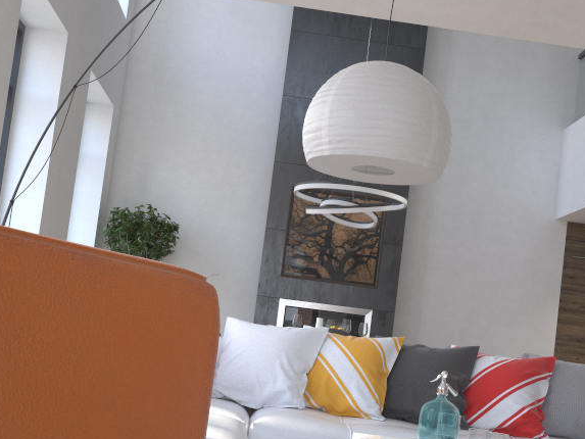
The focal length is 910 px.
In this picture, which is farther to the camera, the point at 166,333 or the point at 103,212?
the point at 103,212

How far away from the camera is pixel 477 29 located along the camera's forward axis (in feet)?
20.3

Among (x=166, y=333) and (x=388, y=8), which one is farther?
(x=388, y=8)

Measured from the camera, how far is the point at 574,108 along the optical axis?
10.4 metres

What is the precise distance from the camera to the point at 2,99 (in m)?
5.99

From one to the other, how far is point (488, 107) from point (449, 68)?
24.7 inches

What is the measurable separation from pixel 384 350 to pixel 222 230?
5885 mm

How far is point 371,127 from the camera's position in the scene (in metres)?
3.37

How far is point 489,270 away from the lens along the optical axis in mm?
10140

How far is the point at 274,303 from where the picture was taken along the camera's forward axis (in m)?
9.68

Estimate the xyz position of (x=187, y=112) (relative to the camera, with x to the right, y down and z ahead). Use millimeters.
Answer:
(-1167, -1181, 10249)

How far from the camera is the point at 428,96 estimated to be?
11.4 ft

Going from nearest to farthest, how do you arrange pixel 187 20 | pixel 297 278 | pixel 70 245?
1. pixel 70 245
2. pixel 297 278
3. pixel 187 20

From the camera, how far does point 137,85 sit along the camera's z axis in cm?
1027

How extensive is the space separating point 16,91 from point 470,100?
17.0ft

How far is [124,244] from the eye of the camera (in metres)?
9.31

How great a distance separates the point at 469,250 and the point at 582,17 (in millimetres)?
4694

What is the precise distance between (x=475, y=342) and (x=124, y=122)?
15.2 feet

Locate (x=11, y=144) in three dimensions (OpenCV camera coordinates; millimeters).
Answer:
(-2229, -590, 7358)

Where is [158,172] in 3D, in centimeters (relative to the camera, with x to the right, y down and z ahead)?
(-148, -52, 1015)

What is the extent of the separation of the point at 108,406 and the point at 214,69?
9.80m

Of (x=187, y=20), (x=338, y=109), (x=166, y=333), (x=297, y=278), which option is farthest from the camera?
(x=187, y=20)

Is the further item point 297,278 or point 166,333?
point 297,278
